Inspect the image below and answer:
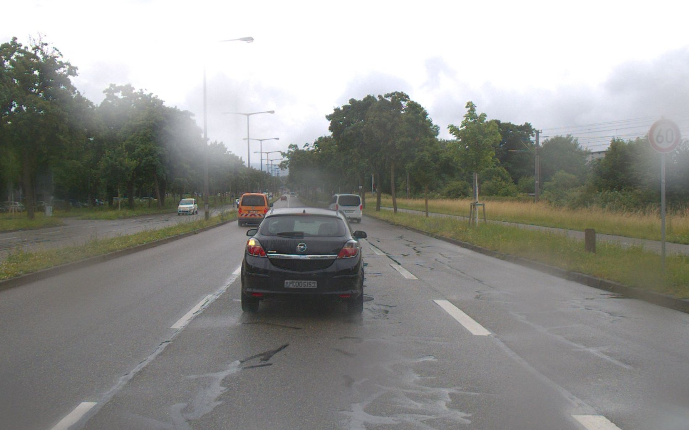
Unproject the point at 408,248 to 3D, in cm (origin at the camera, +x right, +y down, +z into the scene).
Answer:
(210, 106, 2231)

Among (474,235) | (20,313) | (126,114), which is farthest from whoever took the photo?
(126,114)

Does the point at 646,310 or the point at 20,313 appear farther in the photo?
the point at 646,310

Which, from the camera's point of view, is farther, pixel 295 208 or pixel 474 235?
pixel 474 235

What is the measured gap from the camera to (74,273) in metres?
13.6

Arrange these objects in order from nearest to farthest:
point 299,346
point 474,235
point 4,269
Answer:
point 299,346, point 4,269, point 474,235

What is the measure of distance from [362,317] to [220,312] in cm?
210

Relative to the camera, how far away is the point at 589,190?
4919 cm

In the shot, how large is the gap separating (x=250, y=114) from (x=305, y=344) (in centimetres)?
6572

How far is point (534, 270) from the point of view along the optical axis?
15.9m

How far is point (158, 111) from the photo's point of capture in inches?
3034

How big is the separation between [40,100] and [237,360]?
40579 millimetres

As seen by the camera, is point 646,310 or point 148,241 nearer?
point 646,310

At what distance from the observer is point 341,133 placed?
64.2 meters

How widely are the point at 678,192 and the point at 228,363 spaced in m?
41.1

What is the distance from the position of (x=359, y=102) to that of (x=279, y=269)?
55668mm

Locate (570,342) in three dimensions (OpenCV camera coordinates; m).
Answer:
(2.55, 1.37, 7.72)

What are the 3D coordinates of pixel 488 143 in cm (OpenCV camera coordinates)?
(613, -291, 2899)

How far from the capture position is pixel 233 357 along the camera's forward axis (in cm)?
821

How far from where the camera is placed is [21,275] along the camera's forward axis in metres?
11.8

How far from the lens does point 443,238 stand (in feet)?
93.1

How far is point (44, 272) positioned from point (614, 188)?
44139 mm

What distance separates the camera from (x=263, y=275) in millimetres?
8329
